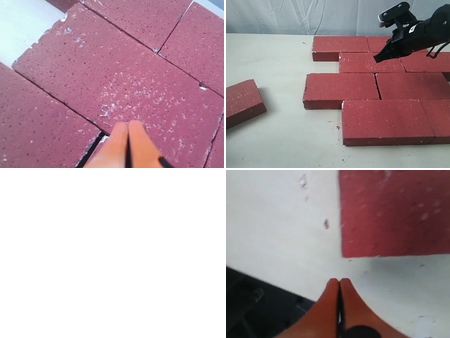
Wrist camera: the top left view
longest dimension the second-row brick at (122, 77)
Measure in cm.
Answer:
23.2
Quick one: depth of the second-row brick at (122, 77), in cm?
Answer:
25.4
